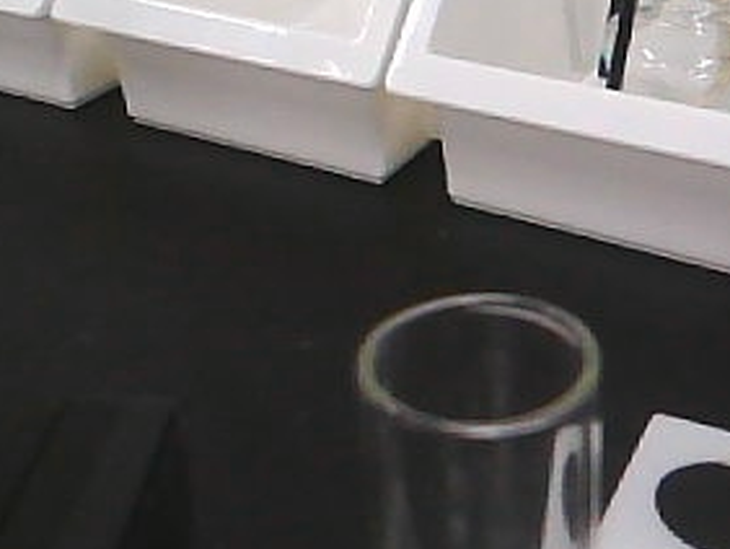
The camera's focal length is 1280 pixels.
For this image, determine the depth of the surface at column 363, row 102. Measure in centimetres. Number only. 48.2
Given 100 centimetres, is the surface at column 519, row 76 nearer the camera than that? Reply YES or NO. YES
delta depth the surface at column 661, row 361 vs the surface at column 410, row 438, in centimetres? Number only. 26.8
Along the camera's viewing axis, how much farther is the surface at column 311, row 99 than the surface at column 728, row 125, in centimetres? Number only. 9.9
